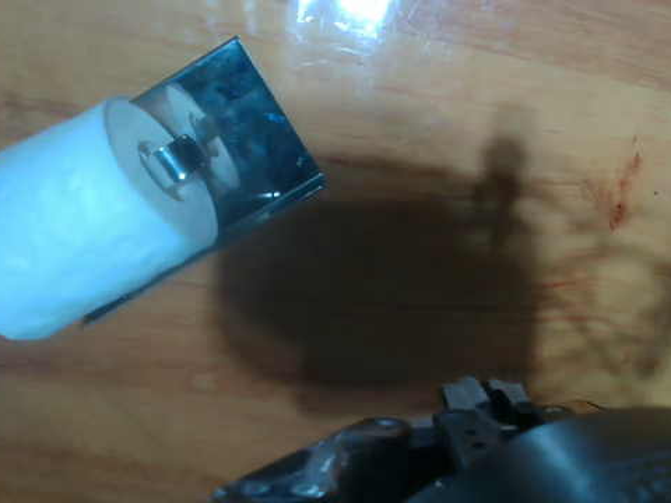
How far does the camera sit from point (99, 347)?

Around 43.7 cm.

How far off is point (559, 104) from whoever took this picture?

That's 39.1 cm.

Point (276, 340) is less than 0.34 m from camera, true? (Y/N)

N

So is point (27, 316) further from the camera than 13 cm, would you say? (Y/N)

Y

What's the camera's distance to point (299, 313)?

Depth: 43.0 cm.

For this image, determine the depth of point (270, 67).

The depth is 38.6 cm.

